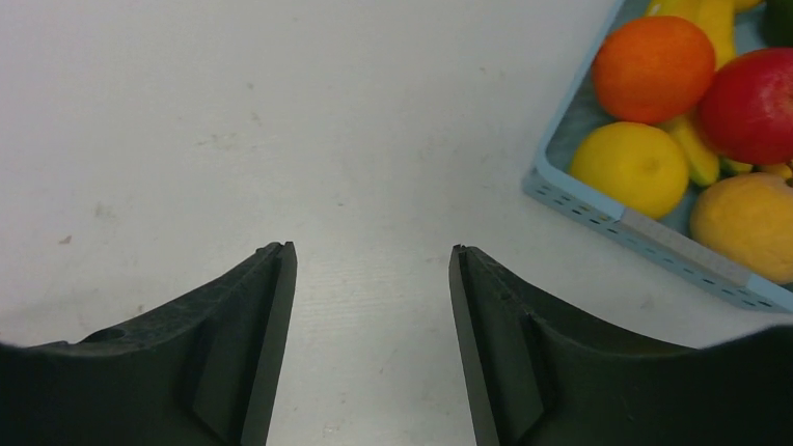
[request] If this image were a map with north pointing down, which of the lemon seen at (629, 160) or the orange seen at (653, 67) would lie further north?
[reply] The lemon.
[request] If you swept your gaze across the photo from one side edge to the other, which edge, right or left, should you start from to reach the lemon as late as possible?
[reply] Left.
